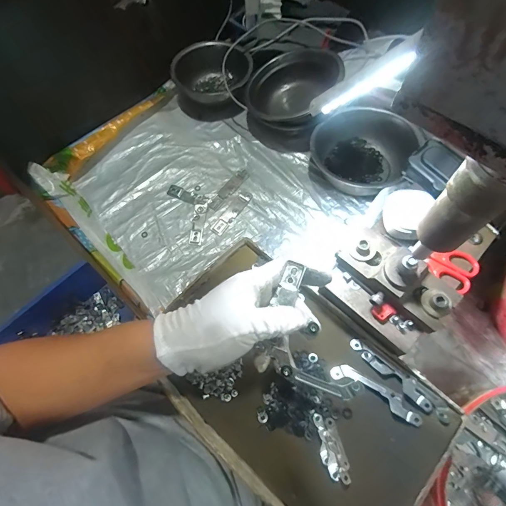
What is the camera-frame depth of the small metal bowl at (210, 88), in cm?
61.0
